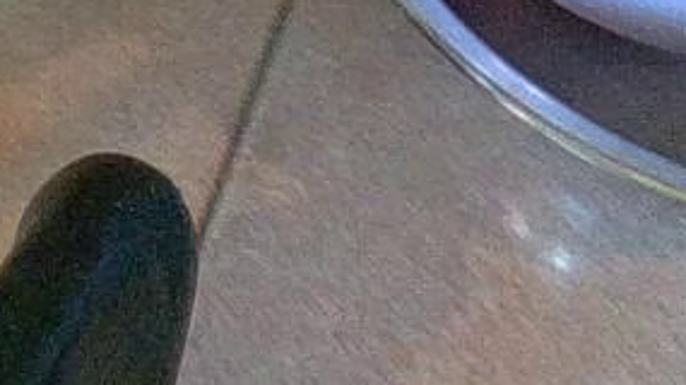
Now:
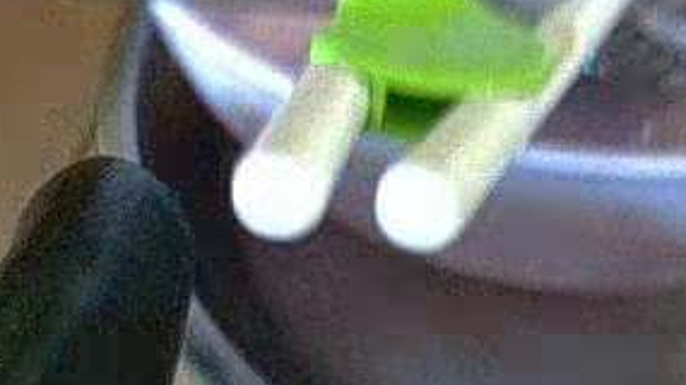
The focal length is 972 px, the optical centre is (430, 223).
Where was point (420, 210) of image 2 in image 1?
moved
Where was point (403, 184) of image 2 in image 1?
moved
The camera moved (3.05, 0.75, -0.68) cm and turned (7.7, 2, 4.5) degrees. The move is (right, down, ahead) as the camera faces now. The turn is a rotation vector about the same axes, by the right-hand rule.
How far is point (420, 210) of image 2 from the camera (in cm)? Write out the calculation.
Match in image 1: it moved, so can't triangulate
Estimated depth ≈ 8.2 cm
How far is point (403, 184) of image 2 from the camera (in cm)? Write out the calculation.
Match in image 1: it moved, so can't triangulate
Estimated depth ≈ 8.3 cm
